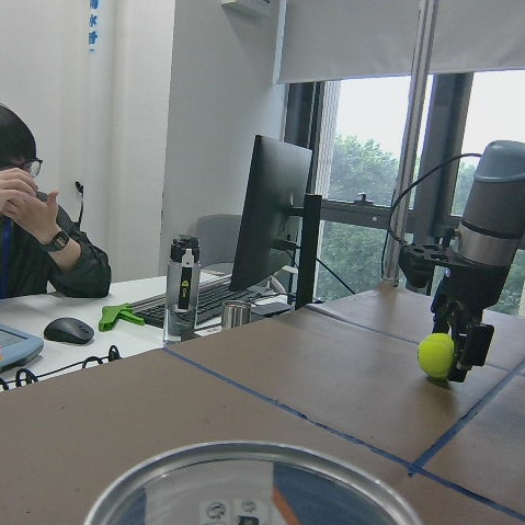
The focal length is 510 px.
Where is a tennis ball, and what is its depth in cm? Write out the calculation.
Pixel: (435, 351)
Edge pixels: (435, 333), (435, 378)
Apparent size = 378 - 333 = 45 px
Physical size: about 6.5 cm
Depth = focal length * physical size / apparent size = 510 * 6.5 / 45 = 73.7 cm
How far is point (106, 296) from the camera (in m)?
1.417
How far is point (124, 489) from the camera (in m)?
0.452
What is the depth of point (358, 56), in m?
2.551
